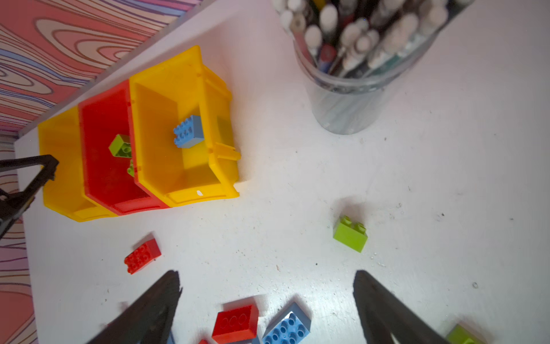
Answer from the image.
Operator: Looking through the wrist camera, on which side of the gripper would you find the small green lego near (350, 234): left or right?
Robot: Right.
Operator: If the adjoining yellow bin near (178, 90) is the target, which direction of camera turn would worsen the aim, right or left?
Robot: Right.
Operator: Which way should the camera pan to push the adjoining yellow bin near (178, 90) out of the frame as quickly as possible: left or right?
Robot: Right.
Operator: Suppose the lens faces south horizontally: is the red plastic bin near (111, 188) more to the east or west of the image centre?
Robot: East.
